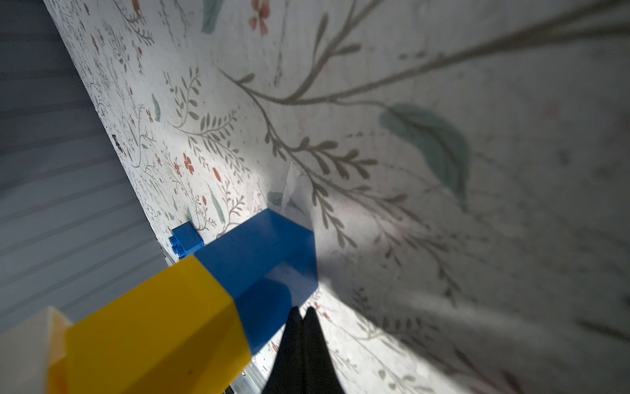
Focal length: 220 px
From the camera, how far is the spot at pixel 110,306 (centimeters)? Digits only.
7.2

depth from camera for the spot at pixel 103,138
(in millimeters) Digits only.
483

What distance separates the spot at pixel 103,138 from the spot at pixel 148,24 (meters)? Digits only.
0.501

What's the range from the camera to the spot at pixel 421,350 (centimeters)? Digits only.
7.4

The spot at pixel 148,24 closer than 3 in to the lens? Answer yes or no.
No.

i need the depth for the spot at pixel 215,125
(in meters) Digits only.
0.116

